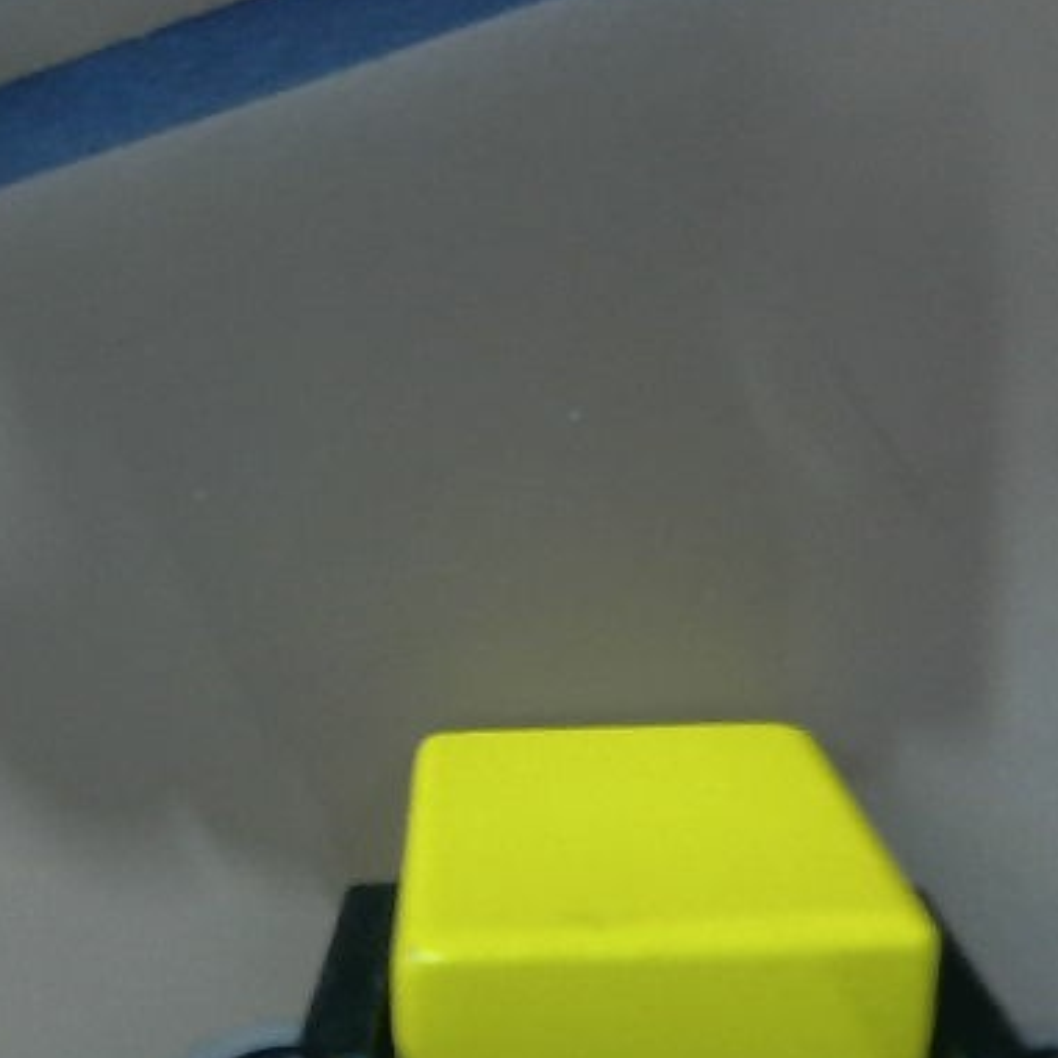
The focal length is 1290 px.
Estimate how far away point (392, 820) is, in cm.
16.4
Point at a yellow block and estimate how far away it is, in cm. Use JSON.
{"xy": [651, 942], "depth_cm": 11.6}
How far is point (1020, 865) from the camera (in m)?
0.169
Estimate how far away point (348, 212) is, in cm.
14.6
